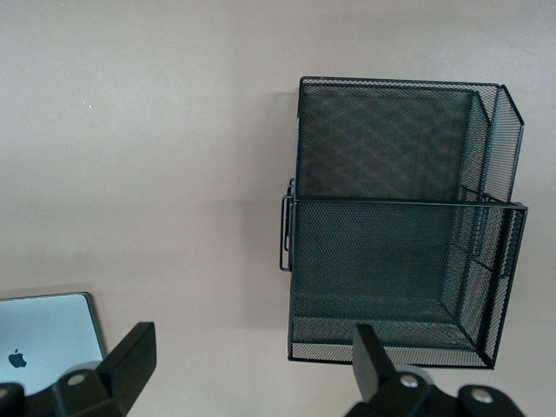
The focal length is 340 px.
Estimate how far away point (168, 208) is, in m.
0.52
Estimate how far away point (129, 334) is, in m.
0.14
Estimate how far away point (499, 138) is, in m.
0.40
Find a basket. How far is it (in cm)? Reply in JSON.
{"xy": [402, 226], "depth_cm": 50.9}
